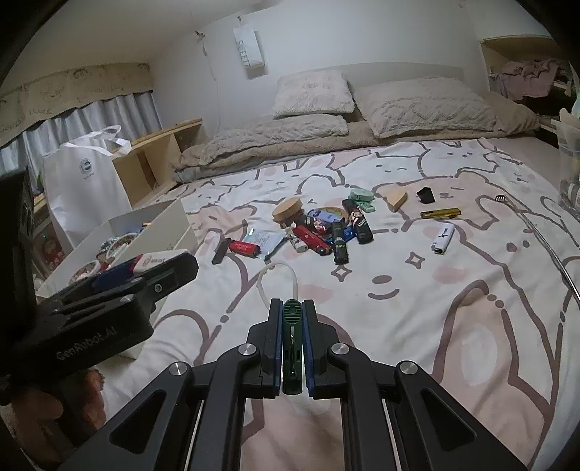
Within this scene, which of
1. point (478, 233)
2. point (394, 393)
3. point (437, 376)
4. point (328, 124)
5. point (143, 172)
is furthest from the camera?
point (143, 172)

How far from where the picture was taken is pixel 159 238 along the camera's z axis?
34.5cm

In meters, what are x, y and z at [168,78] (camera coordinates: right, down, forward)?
(-0.842, -1.162, 1.009)

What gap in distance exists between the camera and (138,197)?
1008 mm

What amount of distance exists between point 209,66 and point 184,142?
558mm

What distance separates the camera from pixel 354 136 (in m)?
0.798

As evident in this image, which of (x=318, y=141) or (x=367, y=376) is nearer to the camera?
(x=367, y=376)

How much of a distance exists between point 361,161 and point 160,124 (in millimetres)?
1439

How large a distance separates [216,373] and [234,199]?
2.060 ft

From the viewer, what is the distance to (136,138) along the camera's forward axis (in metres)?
1.002

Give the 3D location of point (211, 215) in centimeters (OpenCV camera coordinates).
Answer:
(-21.2, -8.9, 56.1)

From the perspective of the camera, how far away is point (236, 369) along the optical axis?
0.212ft

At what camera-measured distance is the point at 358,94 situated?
91.3 centimetres

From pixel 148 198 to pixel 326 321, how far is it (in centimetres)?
107.4

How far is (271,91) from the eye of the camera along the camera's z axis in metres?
1.073

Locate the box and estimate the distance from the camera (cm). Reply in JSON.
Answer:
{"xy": [170, 228], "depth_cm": 38.5}

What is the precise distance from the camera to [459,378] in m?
0.128

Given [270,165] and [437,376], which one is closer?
[437,376]
